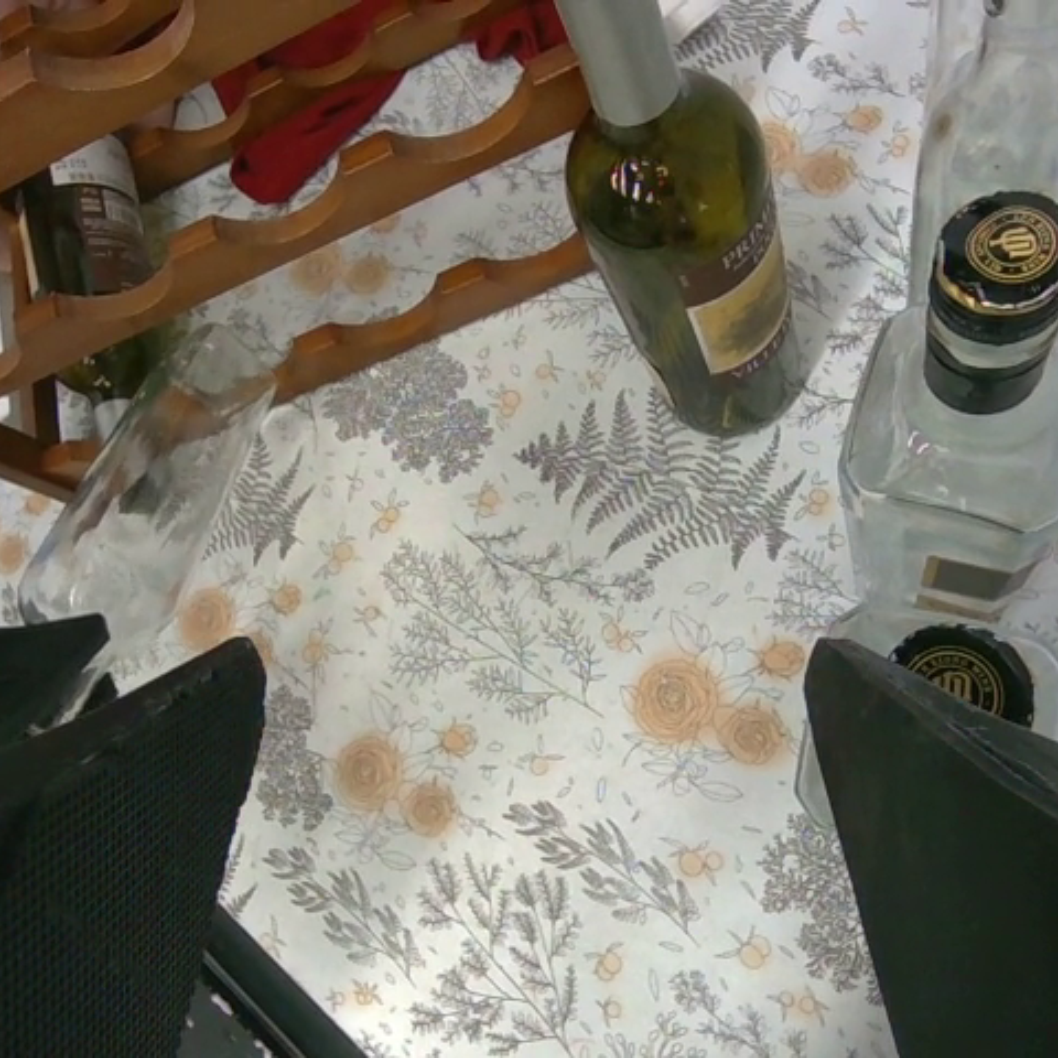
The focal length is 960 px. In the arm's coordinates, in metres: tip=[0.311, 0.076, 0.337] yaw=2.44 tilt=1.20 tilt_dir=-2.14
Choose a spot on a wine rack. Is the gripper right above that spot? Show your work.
Wine rack: at (91, 67)
Where the gripper would land: (769, 779)
Gap right in the image ~ -0.210 m
Gap up in the image ~ 0.255 m
Image right, in the arm's axes = (cos(yaw), sin(yaw)) = (cos(2.44), sin(2.44)) = (-0.764, 0.645)
Image up, in the arm's axes = (-sin(yaw), cos(yaw)) = (-0.645, -0.764)
Move = gap right * image right + gap up * image up = -0.210 * (-0.764, 0.645) + 0.255 * (-0.645, -0.764) = (-0.004, -0.330) m
New position = tip + move = (0.311, 0.076) + (-0.004, -0.330) = (0.307, -0.254) m
Distance to move = sqrt((-0.004)**2 + (-0.330)**2) = 0.330 m
Lined up (within 0.02 m)? 0.330 >= 0.02, so no
